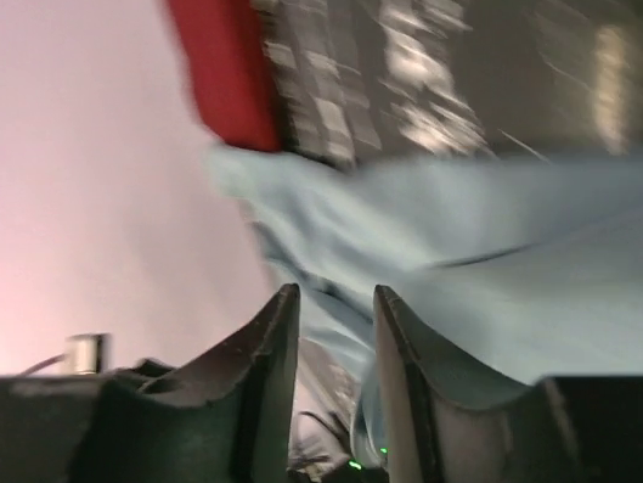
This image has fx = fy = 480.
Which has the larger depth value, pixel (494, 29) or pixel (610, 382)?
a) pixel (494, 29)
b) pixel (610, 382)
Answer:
a
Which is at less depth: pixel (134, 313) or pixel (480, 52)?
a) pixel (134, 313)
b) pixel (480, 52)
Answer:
b
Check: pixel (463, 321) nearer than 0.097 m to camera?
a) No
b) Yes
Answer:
a
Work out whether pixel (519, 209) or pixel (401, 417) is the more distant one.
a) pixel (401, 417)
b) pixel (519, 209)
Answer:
b
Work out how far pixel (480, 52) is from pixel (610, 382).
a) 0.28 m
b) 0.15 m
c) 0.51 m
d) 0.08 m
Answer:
b
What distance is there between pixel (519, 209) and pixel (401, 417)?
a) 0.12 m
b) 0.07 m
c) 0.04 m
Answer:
a
